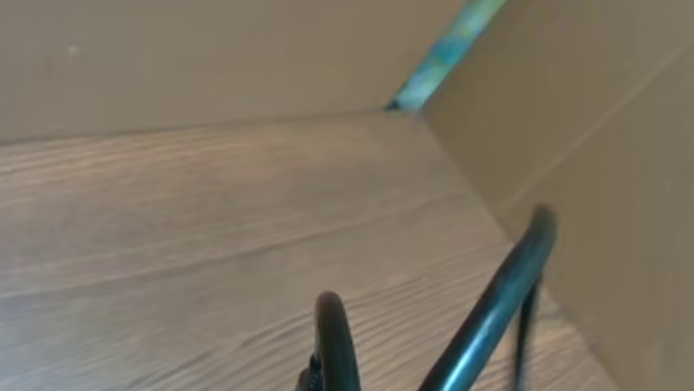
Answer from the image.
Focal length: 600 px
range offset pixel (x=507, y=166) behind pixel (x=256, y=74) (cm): 17.1
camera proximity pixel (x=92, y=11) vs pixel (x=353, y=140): pixel (x=92, y=11)
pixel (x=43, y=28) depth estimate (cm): 49.1
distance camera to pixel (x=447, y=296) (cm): 71.9
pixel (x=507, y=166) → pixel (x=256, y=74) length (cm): 38.3
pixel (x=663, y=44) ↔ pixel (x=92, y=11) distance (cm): 59.3
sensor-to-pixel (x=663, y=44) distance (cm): 67.9
